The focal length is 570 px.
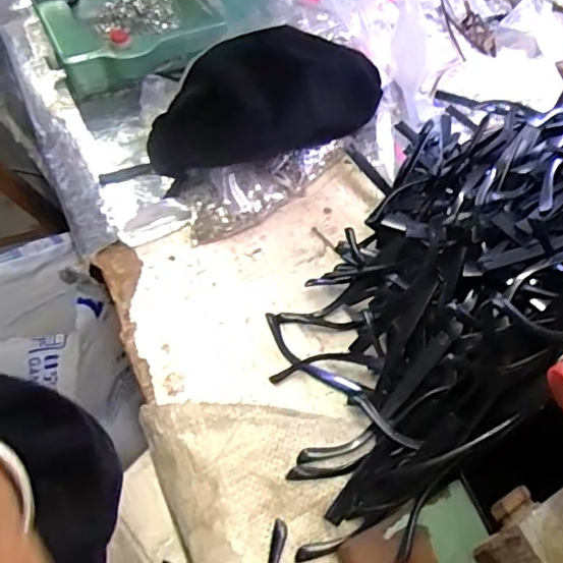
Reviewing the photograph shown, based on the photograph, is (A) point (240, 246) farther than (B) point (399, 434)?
Yes

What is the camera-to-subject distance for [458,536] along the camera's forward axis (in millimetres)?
395

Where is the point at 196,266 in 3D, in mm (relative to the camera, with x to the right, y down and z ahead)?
(-84, -20, 615)

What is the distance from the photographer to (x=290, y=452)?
45.9cm

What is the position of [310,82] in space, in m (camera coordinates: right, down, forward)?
(0.032, -0.228, 0.631)

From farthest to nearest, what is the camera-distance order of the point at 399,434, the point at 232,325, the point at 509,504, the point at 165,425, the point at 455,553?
the point at 232,325
the point at 165,425
the point at 399,434
the point at 455,553
the point at 509,504

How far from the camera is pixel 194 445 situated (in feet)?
1.539

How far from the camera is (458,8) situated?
850mm

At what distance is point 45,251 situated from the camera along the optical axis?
2.727 ft

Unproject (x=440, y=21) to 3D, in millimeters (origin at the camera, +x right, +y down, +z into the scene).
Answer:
(247, -409, 822)

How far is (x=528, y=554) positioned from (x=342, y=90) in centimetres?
51.0

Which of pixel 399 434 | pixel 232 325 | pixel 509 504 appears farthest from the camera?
pixel 232 325

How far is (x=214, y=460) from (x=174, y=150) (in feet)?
1.046

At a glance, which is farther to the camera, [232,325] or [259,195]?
[259,195]

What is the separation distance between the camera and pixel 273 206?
646mm

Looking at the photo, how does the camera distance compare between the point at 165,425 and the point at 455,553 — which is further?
the point at 165,425

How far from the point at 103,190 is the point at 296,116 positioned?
23.6cm

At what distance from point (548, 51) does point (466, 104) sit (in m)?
0.174

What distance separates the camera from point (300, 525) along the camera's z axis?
440mm

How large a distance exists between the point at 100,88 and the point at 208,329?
427 mm

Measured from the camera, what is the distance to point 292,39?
0.663 m

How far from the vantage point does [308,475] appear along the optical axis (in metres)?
0.448

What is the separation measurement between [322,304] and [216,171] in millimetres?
182
